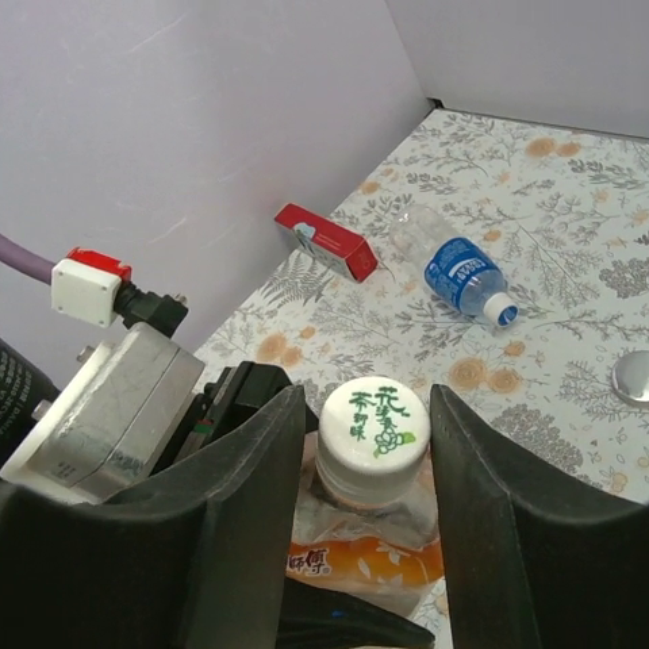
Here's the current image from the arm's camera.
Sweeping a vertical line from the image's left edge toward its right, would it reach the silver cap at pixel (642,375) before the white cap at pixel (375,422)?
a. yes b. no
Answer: b
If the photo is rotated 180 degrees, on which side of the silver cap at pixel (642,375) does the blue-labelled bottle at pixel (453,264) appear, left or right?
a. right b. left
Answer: a
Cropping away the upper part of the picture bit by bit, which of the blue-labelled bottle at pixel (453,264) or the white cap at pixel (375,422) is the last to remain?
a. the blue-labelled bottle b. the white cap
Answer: b
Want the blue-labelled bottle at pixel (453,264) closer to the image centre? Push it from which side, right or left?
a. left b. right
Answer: b
